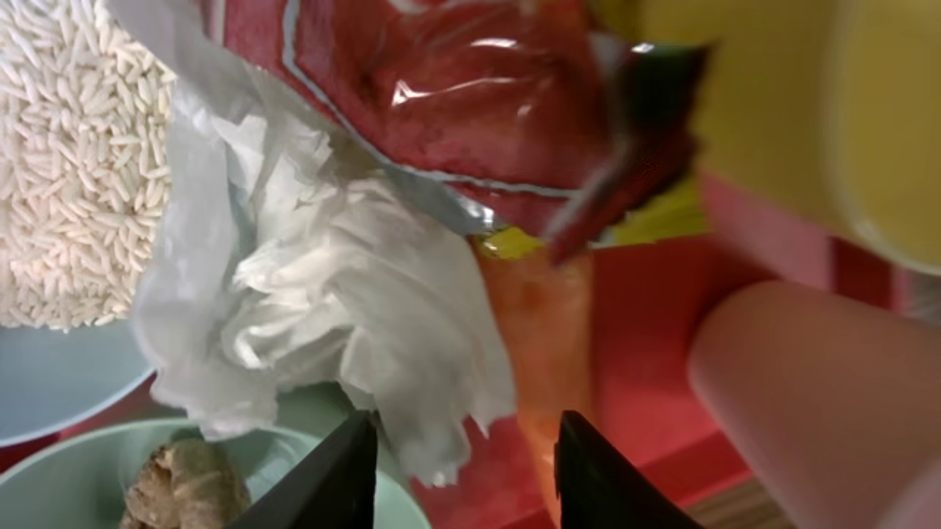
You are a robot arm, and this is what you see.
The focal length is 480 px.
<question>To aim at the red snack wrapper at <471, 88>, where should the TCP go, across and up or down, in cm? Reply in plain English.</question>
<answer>Centering the claw on the red snack wrapper at <471, 88> means moving it 0.1 centimeters to the right and 6.6 centimeters up.</answer>
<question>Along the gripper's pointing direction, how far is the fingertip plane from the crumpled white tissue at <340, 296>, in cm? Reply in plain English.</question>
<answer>To be level with the crumpled white tissue at <340, 296>, the gripper must still advance 1.7 centimeters.</answer>
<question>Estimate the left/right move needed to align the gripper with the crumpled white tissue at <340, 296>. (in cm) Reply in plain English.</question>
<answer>To line the gripper up with the crumpled white tissue at <340, 296>, it needs to move 2.7 centimeters to the left.</answer>
